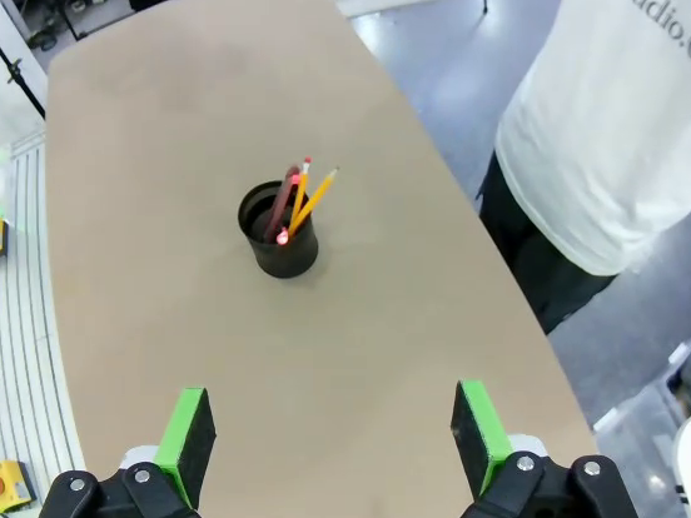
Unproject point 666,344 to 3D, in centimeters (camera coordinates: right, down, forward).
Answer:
(124.7, 32.4, 142.9)

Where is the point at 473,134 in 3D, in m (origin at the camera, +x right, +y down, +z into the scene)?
(0.546, -0.527, 1.832)

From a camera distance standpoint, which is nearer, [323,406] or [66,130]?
[323,406]

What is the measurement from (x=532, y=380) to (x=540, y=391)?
0.62 inches

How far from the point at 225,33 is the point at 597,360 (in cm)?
152.5

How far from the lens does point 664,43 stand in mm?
372

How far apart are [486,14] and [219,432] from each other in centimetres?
249.0

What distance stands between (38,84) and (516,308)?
7.976ft

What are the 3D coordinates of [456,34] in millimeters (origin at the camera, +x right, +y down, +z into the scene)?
(581, -1160, 2112)

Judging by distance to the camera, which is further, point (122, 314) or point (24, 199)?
point (24, 199)

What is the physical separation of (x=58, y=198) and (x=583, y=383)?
160.1 cm

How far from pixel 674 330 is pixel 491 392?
1.482m

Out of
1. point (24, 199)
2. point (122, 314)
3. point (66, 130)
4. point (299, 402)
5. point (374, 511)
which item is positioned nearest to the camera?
point (374, 511)

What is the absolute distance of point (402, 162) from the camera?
0.631 meters

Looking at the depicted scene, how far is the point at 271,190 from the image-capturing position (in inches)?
20.12

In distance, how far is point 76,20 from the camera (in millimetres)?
2383

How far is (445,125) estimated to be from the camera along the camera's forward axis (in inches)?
72.98

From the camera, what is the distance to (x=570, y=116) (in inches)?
21.44

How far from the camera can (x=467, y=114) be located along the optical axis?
1.881 metres

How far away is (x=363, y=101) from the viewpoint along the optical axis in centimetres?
68.0

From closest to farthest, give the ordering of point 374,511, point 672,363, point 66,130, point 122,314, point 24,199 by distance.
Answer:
1. point 374,511
2. point 122,314
3. point 66,130
4. point 24,199
5. point 672,363

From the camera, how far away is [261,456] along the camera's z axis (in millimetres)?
480
